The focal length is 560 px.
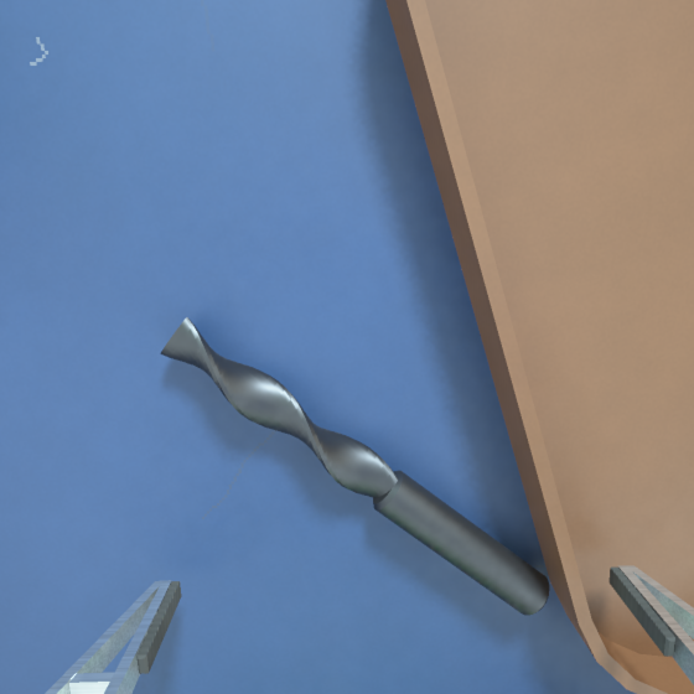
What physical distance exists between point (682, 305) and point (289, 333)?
0.084m

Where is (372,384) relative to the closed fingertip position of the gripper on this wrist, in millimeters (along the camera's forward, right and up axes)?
(0, -5, 43)

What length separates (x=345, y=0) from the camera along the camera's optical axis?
10.8 cm

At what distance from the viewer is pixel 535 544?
0.133m

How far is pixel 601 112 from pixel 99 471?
129mm

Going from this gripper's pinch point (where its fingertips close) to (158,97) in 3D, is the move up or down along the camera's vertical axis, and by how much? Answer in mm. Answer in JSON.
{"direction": "up", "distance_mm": 100}

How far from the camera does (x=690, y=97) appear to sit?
11.2 centimetres

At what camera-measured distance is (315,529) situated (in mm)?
130

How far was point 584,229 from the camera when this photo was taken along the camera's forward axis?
0.380ft

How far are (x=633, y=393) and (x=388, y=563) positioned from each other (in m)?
0.067

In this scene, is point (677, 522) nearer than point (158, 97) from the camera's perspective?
No

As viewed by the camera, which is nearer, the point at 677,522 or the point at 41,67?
the point at 41,67

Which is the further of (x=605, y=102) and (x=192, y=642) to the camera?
(x=192, y=642)

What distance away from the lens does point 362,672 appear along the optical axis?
13.8 centimetres

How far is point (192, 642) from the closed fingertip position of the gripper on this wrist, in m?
0.052

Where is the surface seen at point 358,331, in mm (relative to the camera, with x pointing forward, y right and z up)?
(121, 3, 3)

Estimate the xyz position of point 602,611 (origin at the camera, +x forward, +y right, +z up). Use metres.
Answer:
(0.134, 0.061, -0.063)

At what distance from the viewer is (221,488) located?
0.127 meters

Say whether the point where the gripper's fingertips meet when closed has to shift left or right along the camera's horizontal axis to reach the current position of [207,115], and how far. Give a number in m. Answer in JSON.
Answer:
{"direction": "left", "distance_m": 0.038}

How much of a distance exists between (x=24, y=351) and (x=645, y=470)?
0.138 m

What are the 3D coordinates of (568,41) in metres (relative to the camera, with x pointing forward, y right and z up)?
(0.108, 0.043, 0.059)

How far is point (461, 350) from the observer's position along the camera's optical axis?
0.123 metres

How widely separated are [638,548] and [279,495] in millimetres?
84

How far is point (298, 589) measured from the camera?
132 millimetres

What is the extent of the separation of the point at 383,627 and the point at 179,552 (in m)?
0.052
